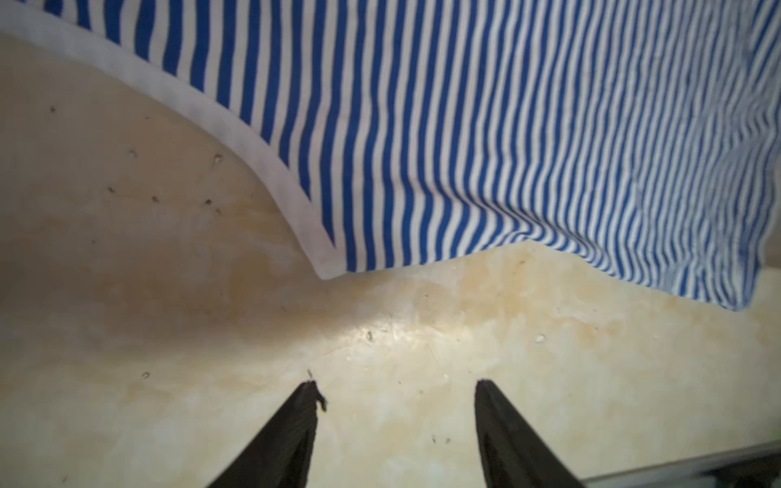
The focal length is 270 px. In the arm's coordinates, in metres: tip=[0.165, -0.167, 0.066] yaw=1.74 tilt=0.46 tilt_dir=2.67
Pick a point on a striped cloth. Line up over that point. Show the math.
Striped cloth: at (470, 126)
Where the gripper would land: (361, 331)
Gap right in the image ≈ 0.060 m
Gap up in the image ≈ 0.103 m
Image right, in the arm's axes = (cos(yaw), sin(yaw)) = (cos(1.74), sin(1.74)) = (-0.168, 0.986)
Image up, in the arm's axes = (-sin(yaw), cos(yaw)) = (-0.986, -0.168)
Move = gap right · image right + gap up · image up = 0.060 · (-0.168, 0.986) + 0.103 · (-0.986, -0.168) = (-0.112, 0.042) m
Target = tip + move = (0.165, -0.167) + (-0.112, 0.042) = (0.053, -0.125) m
Length of the move = √((-0.112)² + 0.042²) = 0.120 m
Already lined up (within 0.02 m)? 0.120 ≥ 0.02, so no
